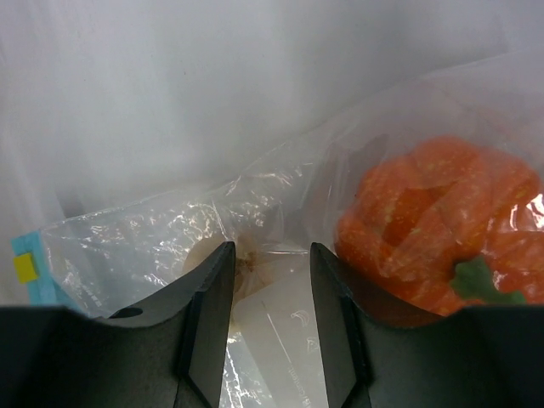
Distance from the end of the fingers to the green stem at (476, 279), please. I need it in millimetres.
~80 mm

